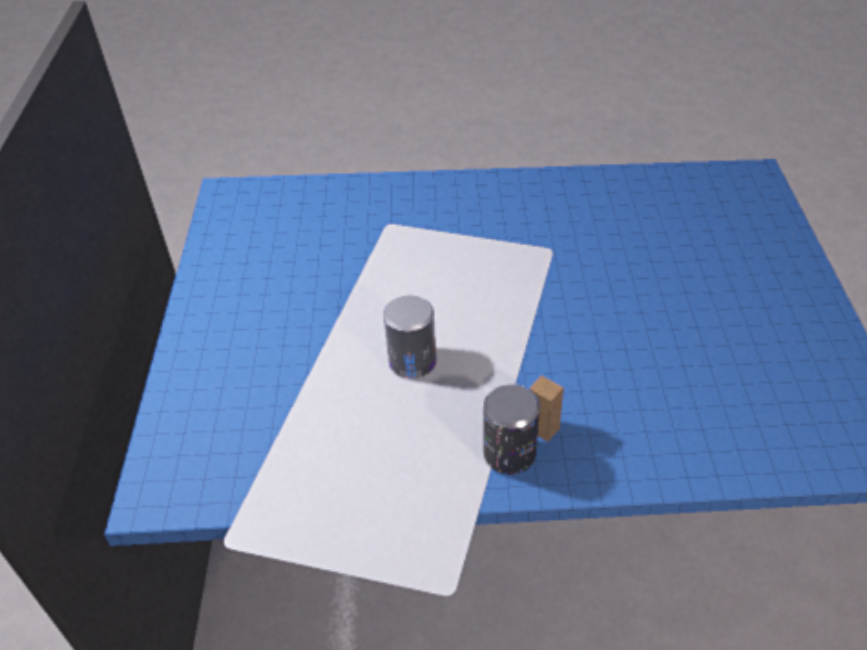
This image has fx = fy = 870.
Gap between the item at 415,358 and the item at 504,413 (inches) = 6.0 inches
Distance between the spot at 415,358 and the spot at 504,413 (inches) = 8.3 inches
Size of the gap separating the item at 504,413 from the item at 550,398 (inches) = 0.5 inches
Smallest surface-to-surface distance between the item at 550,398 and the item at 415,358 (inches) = 7.0 inches
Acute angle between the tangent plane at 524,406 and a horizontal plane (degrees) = 1°
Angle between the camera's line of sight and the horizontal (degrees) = 44°
